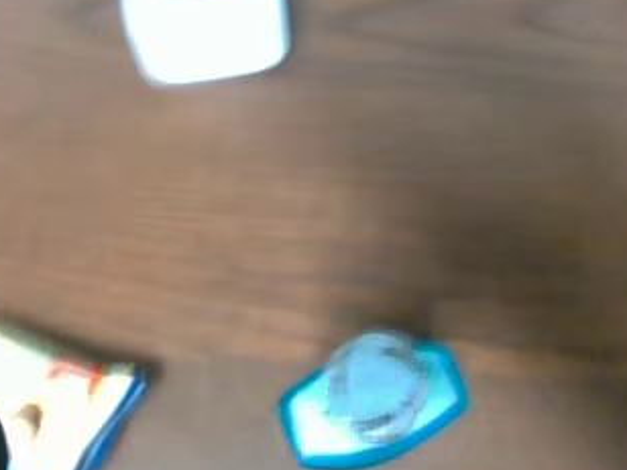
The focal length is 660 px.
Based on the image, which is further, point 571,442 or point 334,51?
point 334,51

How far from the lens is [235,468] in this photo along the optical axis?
0.36 meters

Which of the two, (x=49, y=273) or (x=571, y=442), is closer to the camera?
(x=571, y=442)

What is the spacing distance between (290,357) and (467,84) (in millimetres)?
217

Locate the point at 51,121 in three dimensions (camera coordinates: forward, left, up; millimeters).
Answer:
(450, 178, 78)

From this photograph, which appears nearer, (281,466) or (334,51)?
(281,466)

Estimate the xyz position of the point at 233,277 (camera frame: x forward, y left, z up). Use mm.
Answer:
(401, 48, -25)

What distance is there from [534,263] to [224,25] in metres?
0.24

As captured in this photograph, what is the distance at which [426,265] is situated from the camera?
39.7 centimetres

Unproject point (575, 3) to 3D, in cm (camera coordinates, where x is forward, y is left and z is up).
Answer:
(46.3, -18.8, 16.7)

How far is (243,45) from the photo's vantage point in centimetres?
41.5

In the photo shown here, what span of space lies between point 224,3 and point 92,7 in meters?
0.14

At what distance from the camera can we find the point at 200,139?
43.8 centimetres

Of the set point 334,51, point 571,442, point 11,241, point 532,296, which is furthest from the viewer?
point 334,51

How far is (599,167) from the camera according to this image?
415 mm

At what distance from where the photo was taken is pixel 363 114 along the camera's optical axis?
1.436 ft

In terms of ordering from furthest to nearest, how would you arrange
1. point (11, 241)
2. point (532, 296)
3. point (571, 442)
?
point (11, 241)
point (532, 296)
point (571, 442)

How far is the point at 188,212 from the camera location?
16.47 inches

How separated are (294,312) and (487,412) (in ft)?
0.40

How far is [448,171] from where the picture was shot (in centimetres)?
41.9

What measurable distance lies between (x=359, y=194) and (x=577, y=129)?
0.15m

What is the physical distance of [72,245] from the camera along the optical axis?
16.31 inches

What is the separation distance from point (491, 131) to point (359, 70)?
3.91 inches
